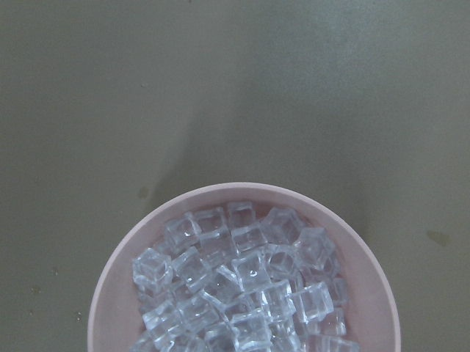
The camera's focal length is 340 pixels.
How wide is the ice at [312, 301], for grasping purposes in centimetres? about 2.8 cm
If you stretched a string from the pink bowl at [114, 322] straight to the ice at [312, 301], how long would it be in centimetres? about 14.8 cm
